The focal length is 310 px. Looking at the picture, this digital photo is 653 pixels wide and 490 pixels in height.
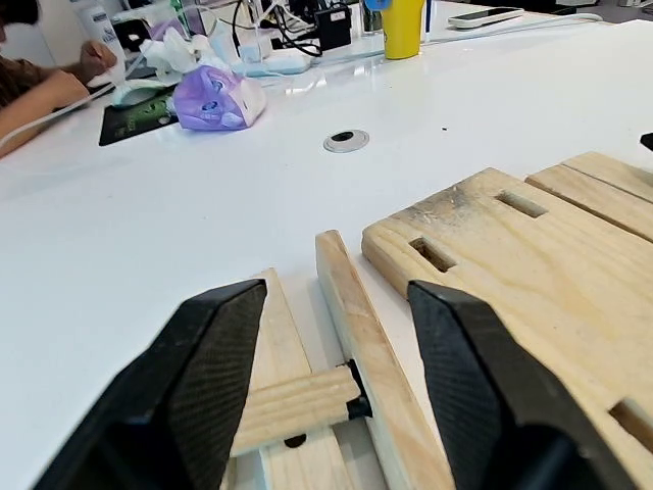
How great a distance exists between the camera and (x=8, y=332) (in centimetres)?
25.0

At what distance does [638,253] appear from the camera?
0.182 meters

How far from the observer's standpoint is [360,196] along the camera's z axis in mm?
309

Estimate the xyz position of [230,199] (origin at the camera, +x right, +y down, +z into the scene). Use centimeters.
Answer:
(-11.4, -7.5, 34.3)

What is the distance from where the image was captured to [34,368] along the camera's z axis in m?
0.222

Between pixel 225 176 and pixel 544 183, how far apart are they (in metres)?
0.333

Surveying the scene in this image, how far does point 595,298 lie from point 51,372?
1.143 feet

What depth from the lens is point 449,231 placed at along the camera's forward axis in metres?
0.220

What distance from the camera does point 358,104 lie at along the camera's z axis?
18.86 inches

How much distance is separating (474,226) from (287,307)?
14.4 cm

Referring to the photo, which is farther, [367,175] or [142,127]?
[142,127]

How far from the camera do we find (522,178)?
0.955 feet

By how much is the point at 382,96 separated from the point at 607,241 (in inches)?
15.63

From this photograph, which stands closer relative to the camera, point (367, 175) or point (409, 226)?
point (409, 226)

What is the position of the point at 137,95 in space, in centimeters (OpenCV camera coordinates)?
(-44.0, -38.6, 69.5)

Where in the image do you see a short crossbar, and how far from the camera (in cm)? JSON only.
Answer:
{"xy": [296, 405], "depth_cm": 15.8}

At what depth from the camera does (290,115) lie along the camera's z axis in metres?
0.490

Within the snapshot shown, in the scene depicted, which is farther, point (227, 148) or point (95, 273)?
point (227, 148)
